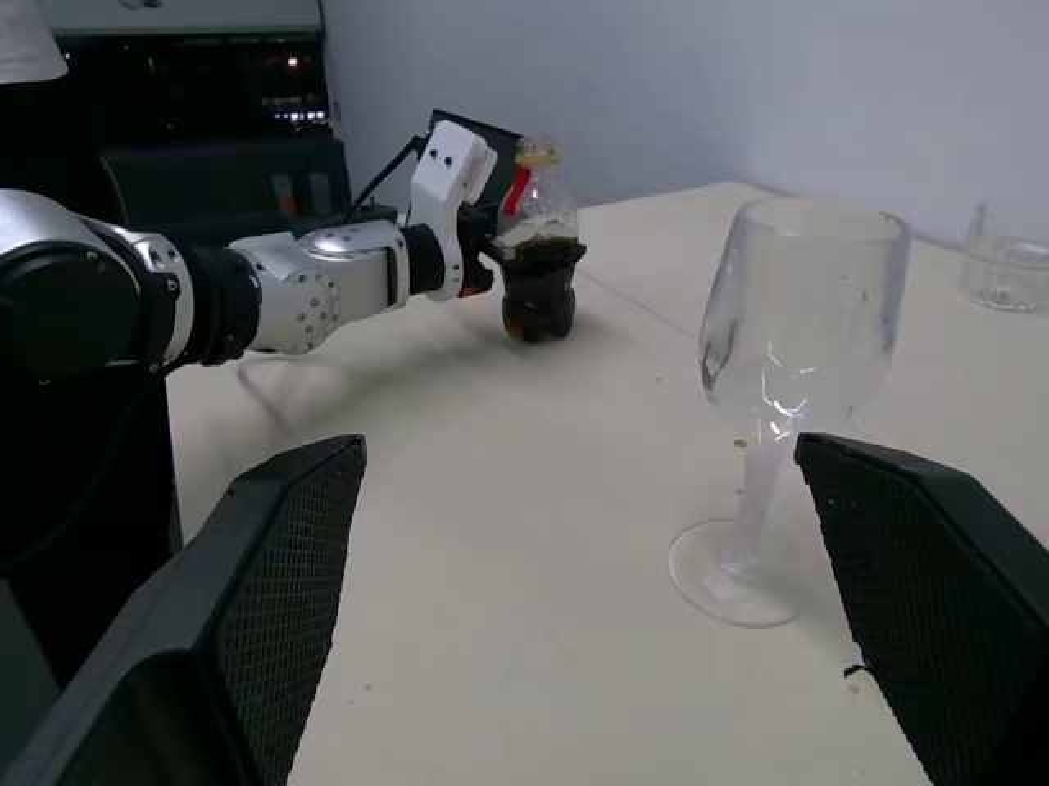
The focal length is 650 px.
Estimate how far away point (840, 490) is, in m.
0.090
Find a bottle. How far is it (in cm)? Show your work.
Location: (536, 212)
Edge pixels: (537, 138), (537, 241)
Span in pixels = 241 - 138 = 103 px
True span: about 7.4 cm
Depth = focal length * true span / span in pixels = 650 * 7.4 / 103 = 46.7 cm
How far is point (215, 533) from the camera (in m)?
0.068
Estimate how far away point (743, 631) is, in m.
0.283
